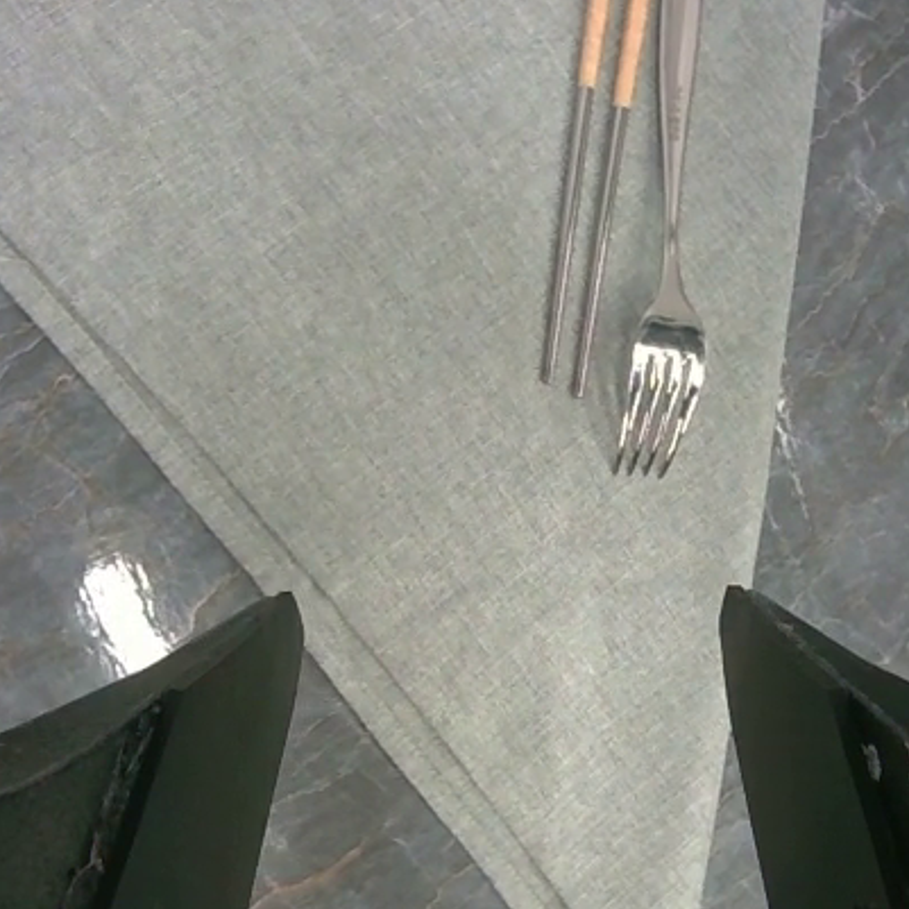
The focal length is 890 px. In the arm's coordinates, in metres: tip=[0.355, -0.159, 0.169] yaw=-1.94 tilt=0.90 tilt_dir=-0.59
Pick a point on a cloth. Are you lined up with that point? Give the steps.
Cloth: pixel (261, 184)
Spot straight below the gripper: (388, 557)
Offset right in the image ≈ -0.041 m
Offset up in the image ≈ 0.122 m
Image right, in the arm's axes = (cos(yaw), sin(yaw)) = (cos(-1.94), sin(-1.94)) = (-0.361, -0.933)
Image up, in the arm's axes = (-sin(yaw), cos(yaw)) = (0.933, -0.361)
Move = offset right · image right + offset up · image up = -0.041 · (-0.361, -0.933) + 0.122 · (0.933, -0.361) = (0.129, -0.006) m
Target = tip + move = (0.355, -0.159) + (0.129, -0.006) = (0.484, -0.165) m
Distance to move = √(0.129² + (-0.006)²) = 0.129 m
Lined up (within 0.02 m)? 0.129 ≥ 0.02, so no
